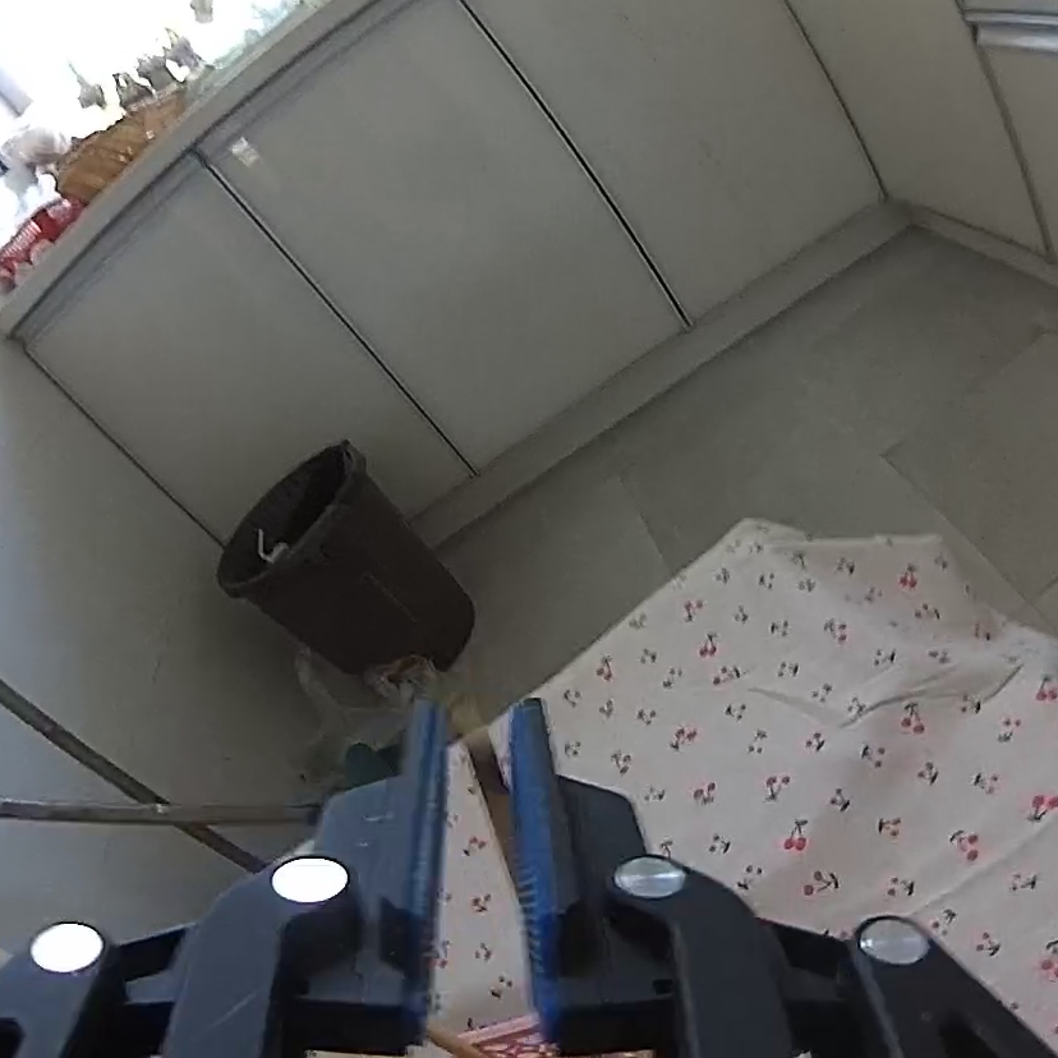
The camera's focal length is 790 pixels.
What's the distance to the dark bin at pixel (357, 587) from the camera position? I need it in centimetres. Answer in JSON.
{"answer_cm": 99.0}

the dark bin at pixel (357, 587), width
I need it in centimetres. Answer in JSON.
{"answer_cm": 21.1}

